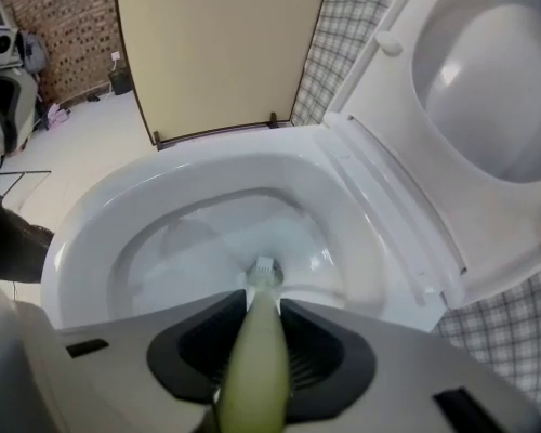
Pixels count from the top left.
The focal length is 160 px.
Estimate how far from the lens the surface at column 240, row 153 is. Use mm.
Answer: 214 mm
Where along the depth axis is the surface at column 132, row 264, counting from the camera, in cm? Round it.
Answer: 21 cm
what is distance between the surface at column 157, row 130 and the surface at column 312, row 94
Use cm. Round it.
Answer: 83 cm
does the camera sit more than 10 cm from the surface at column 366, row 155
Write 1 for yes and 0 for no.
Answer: 1
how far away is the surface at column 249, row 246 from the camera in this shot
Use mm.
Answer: 368 mm
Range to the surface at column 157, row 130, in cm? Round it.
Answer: 68 cm
